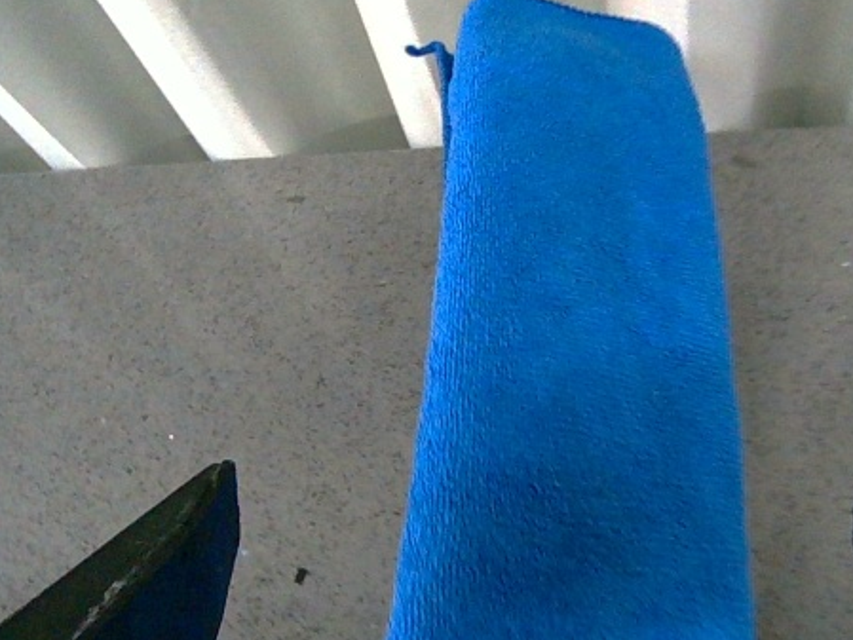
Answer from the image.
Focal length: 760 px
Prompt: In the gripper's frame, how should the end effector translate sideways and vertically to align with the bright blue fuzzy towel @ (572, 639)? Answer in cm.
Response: The alignment correction needed for the bright blue fuzzy towel @ (572, 639) in the end effector's frame is 1.8 centimetres to the right and 9.6 centimetres down.

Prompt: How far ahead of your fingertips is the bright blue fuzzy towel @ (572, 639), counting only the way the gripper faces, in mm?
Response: The bright blue fuzzy towel @ (572, 639) is 53 millimetres ahead.

